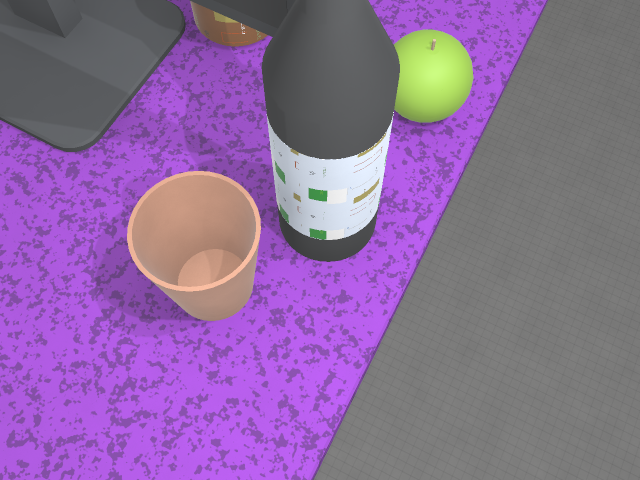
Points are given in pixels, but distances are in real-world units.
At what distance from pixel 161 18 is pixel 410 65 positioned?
234 mm

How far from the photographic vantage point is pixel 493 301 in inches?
59.78

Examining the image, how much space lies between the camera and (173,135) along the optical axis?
60.0 cm

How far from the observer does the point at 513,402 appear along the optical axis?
1430 millimetres

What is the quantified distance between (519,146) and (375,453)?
77.2 cm

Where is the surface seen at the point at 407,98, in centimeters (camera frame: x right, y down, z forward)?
(6.7, -10.9, 56.0)

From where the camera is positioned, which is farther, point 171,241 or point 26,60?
point 26,60

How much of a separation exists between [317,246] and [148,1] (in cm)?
28.9

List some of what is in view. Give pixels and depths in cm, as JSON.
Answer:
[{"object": "cup", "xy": [198, 242], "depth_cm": 54.1}]

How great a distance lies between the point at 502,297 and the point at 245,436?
1.11 m

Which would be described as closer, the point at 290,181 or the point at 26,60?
the point at 290,181

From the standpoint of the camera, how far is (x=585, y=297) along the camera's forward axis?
1.52 meters

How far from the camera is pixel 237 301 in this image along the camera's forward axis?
50.7 cm

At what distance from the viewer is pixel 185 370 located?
1.698 ft

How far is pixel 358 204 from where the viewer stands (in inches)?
18.82

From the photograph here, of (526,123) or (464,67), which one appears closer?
(464,67)

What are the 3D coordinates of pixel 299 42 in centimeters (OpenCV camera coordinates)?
(-1.0, -9.8, 35.9)

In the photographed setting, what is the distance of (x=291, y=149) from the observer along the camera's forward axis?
1.378 feet
